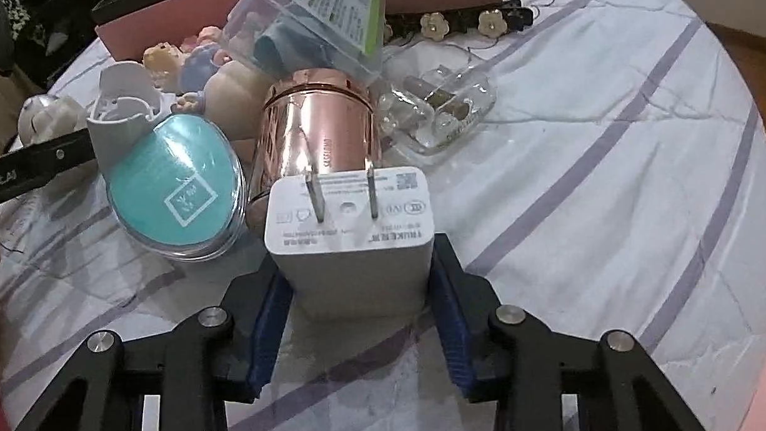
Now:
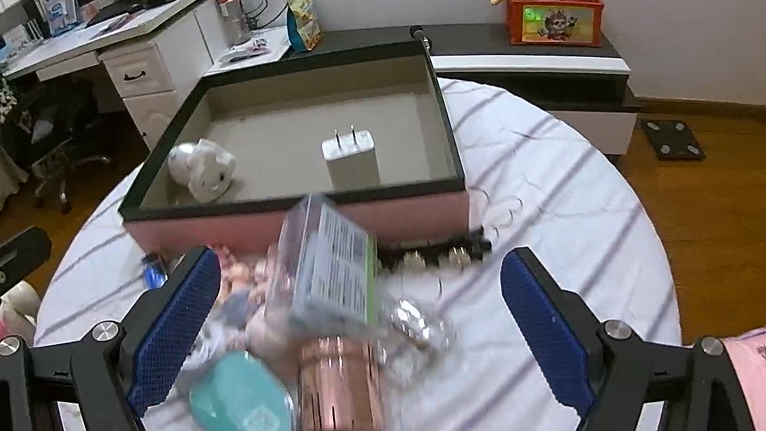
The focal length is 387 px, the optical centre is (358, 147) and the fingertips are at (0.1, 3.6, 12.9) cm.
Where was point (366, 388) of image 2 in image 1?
[360, 130]
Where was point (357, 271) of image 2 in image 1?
[355, 4]
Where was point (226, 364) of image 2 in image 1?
[164, 131]
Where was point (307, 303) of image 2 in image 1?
[277, 14]
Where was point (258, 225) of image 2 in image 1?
out of view
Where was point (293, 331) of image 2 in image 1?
[262, 72]
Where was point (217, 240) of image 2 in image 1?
[195, 23]
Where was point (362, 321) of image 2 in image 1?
[358, 48]
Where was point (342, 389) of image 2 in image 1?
[322, 125]
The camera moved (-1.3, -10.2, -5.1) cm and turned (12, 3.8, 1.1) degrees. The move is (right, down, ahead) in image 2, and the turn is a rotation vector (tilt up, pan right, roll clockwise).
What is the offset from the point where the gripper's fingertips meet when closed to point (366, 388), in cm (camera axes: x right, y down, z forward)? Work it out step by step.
In image 1: (360, 130)
Lens distortion: too large to triangulate
Depth ≈ 17.0 cm
Right of the camera ≈ 0.4 cm
Down from the camera ≈ 12.3 cm
From the fingertips = (right, down, depth) − fingertips = (0.4, 12.3, 17.0) − (0.1, 3.6, 12.9) = (0.3, 8.7, 4.1) cm
Between the fingers? no
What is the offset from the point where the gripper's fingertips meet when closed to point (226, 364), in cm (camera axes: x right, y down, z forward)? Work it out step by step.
In image 1: (164, 131)
Lens distortion: too large to triangulate
Depth ≈ 18.8 cm
Right of the camera ≈ -7.6 cm
Down from the camera ≈ 12.5 cm
From the fingertips = (right, down, depth) − fingertips = (-7.6, 12.5, 18.8) − (0.1, 3.6, 12.9) = (-7.7, 8.9, 5.9) cm
Between the fingers? no
